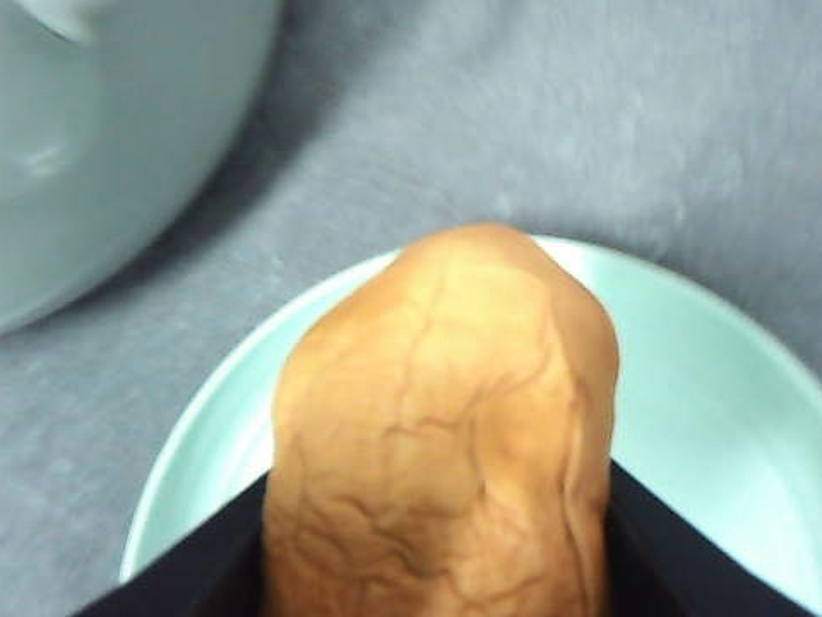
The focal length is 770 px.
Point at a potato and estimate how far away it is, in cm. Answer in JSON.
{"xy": [439, 494], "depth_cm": 8.6}
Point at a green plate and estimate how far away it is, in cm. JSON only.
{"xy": [732, 431], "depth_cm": 21.2}
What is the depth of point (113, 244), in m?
0.23
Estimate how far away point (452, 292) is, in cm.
9.6
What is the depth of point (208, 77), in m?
0.22
